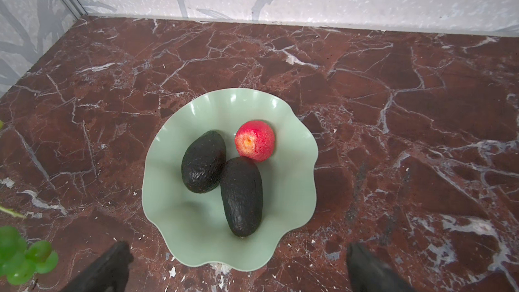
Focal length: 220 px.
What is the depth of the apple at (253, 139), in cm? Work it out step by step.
Physical size ≈ 5.5 cm
Opposite edges: (236, 133), (274, 146)
Size in the image = √((274 - 236)² + (146 - 133)²) = 40 px
Depth = focal length × physical size / size in the image = 220 × 5.5 / 40 = 30.2 cm
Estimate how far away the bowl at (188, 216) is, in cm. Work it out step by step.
Physical size ≈ 21.9 cm
Opposite edges: (223, 263), (238, 88)
Size in the image = √((238 - 223)² + (263 - 88)²) = 176 px
Depth = focal length × physical size / size in the image = 220 × 21.9 / 176 = 27.4 cm
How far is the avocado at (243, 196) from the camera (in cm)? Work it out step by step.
Physical size ≈ 5.1 cm
Opposite edges: (221, 198), (263, 195)
Size in the image = √((263 - 221)² + (198 - 195)²) = 42 px
Depth = focal length × physical size / size in the image = 220 × 5.1 / 42 = 26.7 cm
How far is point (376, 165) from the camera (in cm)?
30.7
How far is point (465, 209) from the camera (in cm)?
26.3
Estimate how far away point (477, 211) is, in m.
0.261
